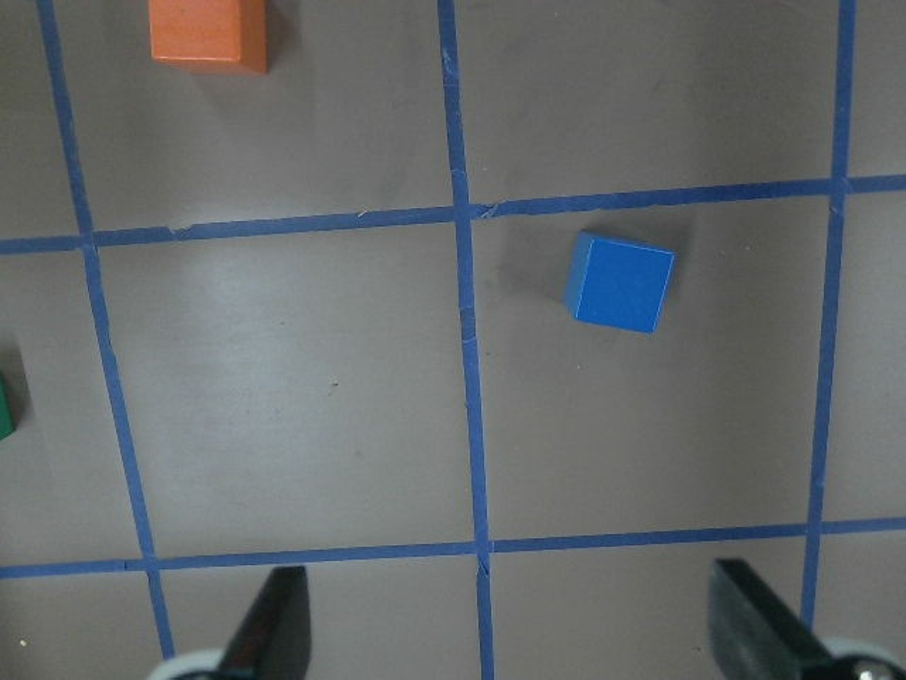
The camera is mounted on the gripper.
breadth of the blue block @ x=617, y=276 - 5.5 cm.
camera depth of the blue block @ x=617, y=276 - 37.7 cm.
